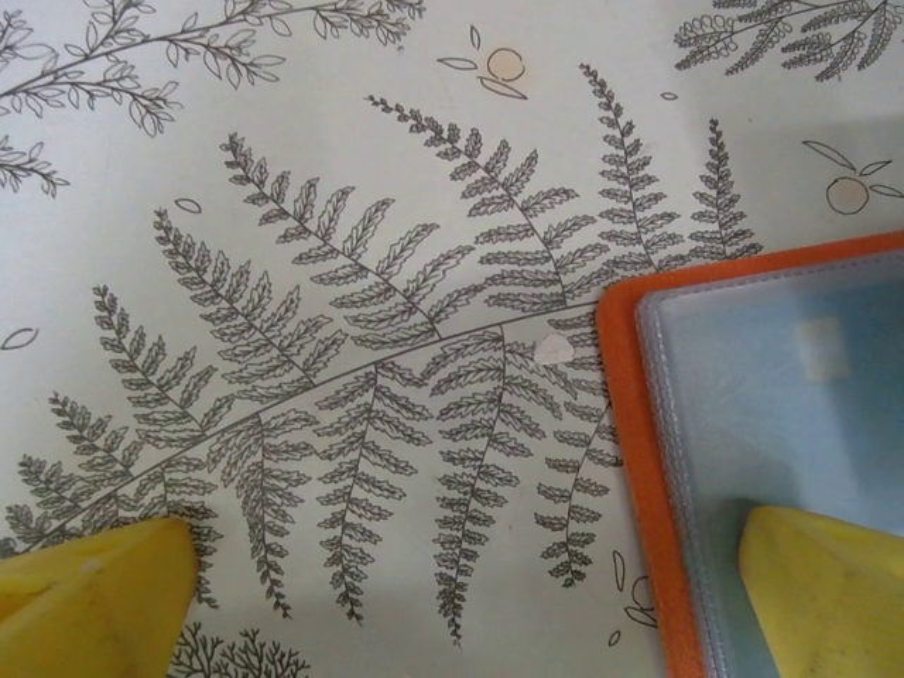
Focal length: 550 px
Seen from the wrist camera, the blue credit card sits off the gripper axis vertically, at 2.3 centimetres up.
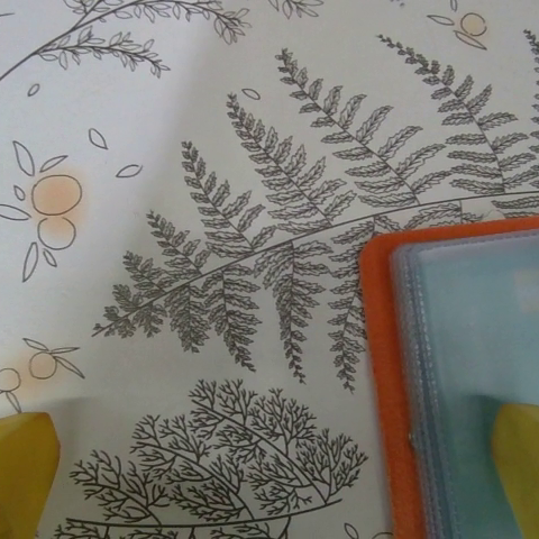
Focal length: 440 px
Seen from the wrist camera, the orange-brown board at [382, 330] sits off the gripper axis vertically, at 1.0 centimetres up.
